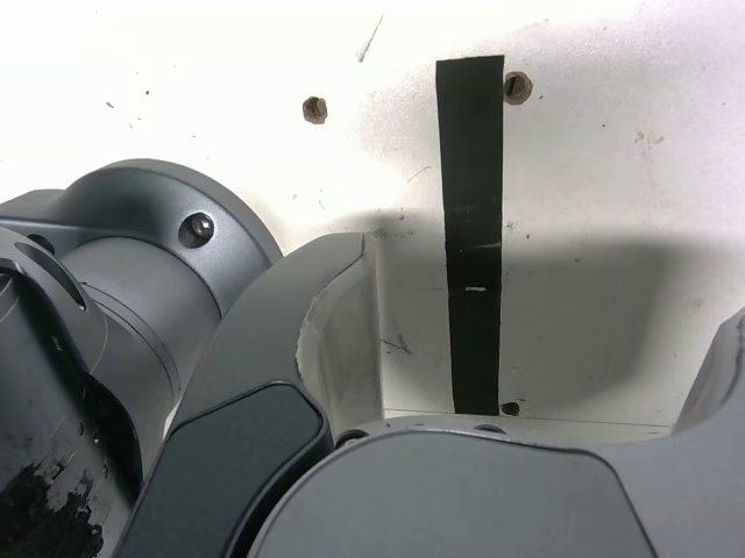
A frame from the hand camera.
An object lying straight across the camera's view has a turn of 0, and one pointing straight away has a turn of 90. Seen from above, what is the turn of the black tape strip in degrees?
About 82°.

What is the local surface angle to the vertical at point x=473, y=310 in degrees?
About 90°.

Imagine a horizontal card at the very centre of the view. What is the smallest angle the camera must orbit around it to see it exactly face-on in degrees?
About 33°.

